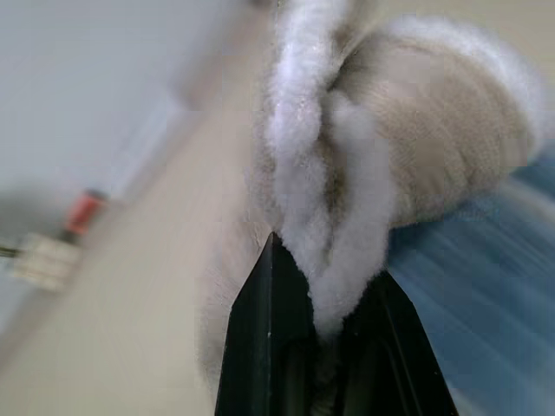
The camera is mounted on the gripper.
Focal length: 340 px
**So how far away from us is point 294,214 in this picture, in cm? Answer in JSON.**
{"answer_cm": 6.4}

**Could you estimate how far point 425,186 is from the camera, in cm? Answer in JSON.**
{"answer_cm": 8.3}

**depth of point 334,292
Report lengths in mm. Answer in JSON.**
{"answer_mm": 63}

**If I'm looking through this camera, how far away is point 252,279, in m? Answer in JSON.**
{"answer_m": 0.064}

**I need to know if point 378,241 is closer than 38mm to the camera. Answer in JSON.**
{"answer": false}

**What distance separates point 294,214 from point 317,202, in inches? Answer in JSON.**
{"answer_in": 0.2}

